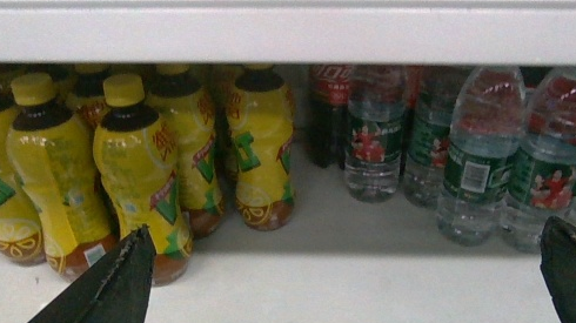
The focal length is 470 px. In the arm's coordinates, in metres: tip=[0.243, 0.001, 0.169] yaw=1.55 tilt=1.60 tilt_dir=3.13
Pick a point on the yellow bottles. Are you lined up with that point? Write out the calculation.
Yellow bottles: at (128, 168)
Spot straight below the gripper: below the image
Gap right in the image ≈ -0.146 m
Gap up in the image ≈ 0.240 m
Image right, in the arm's axes = (cos(yaw), sin(yaw)) = (cos(1.55), sin(1.55)) = (0.021, 1.000)
Image up, in the arm's axes = (-sin(yaw), cos(yaw)) = (-1.000, 0.021)
Move = gap right × image right + gap up × image up = -0.146 × (0.021, 1.000) + 0.240 × (-1.000, 0.021) = (-0.243, -0.141) m
New position = tip + move = (0.243, 0.001) + (-0.243, -0.141) = (0.000, -0.140) m
Length of the move = √((-0.243)² + (-0.141)²) = 0.281 m
Lined up (within 0.02 m)? 0.281 ≥ 0.02, so no
